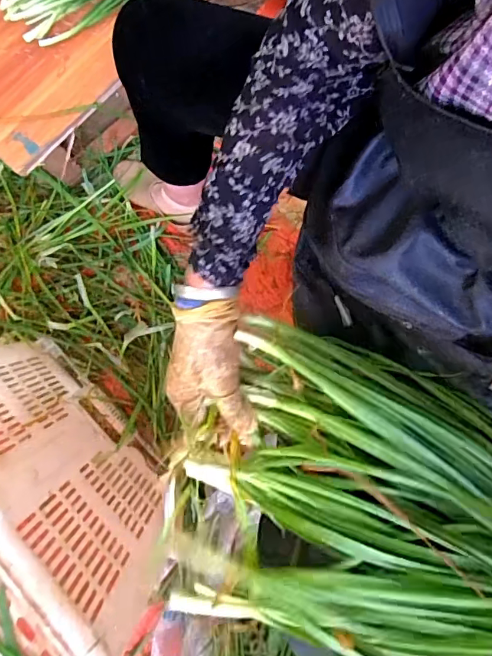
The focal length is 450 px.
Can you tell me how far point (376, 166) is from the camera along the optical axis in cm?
37.4

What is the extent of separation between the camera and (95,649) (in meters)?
0.49

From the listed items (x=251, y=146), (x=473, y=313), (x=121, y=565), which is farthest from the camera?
(x=121, y=565)

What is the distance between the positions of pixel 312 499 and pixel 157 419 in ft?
1.45

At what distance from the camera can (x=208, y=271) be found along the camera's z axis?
1.179 ft

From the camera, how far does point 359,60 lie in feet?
0.90

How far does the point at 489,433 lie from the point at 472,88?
29.7 cm

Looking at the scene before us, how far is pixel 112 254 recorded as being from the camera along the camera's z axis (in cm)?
79.1

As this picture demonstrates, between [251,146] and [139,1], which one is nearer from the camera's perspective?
[251,146]

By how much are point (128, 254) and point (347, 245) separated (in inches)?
20.15

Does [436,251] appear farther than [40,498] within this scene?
No

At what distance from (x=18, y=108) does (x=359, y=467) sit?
574 millimetres

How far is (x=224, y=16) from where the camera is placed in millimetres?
397

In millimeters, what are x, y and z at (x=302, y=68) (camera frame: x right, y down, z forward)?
(41, -193, 290)

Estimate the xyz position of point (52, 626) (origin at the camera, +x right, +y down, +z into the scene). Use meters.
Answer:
(-0.180, 0.251, 0.482)

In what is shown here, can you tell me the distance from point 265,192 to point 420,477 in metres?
0.25

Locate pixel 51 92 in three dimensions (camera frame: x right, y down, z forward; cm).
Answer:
(-26.6, -32.5, 53.0)

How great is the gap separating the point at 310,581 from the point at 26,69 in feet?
2.13

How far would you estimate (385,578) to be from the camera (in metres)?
0.38

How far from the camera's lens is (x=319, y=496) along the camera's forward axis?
15.60 inches

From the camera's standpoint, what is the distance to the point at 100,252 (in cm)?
78.8

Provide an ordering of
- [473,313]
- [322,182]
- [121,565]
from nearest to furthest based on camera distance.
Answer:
[473,313], [322,182], [121,565]

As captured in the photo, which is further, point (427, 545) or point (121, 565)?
point (121, 565)
